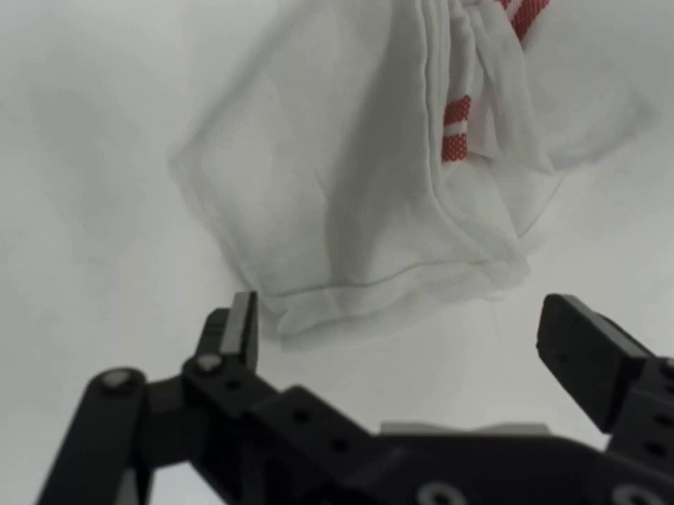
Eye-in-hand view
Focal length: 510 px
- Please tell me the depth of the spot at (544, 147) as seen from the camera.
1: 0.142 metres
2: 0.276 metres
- 2
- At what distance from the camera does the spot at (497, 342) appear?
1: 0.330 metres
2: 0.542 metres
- 1
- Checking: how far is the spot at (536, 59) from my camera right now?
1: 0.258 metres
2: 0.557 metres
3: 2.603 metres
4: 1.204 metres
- 1
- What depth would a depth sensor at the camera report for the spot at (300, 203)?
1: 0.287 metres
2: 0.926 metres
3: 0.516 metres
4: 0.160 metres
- 1
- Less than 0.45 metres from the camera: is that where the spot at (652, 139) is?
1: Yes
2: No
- 1
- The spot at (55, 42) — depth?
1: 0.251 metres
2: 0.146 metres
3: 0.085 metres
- 1
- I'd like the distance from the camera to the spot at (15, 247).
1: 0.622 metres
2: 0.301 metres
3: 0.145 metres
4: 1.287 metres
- 2
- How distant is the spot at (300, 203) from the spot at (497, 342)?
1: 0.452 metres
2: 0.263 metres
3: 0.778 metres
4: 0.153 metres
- 4
